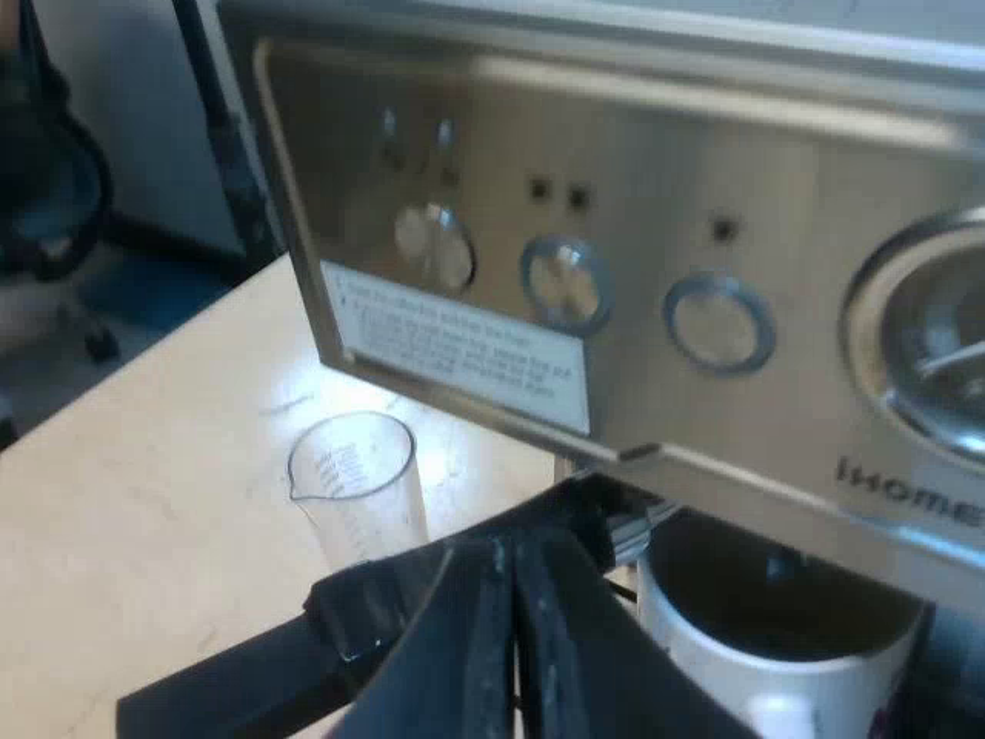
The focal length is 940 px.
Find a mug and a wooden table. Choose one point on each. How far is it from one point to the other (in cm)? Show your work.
Mug: pixel (770, 664), depth ≈ 25.1 cm
Wooden table: pixel (139, 508), depth ≈ 53.4 cm
Difference across the image ≈ 27.7 cm
Depth difference = 53.4 - 25.1 = 28.3 cm
Straight-line distance = √(difference across the image² + depth difference²) = √(27.7² + 28.3²) = 39.6 cm
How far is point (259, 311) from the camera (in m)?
0.68
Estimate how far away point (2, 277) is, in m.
1.45
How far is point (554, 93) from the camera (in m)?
0.15
